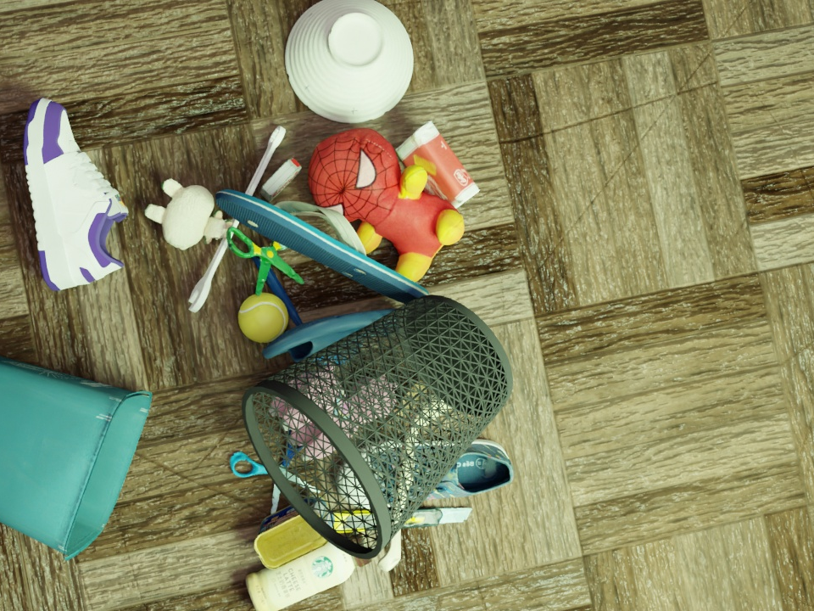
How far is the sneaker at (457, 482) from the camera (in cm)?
101.3
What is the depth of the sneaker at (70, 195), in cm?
99.0
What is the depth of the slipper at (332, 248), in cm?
95.7
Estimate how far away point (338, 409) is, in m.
0.966
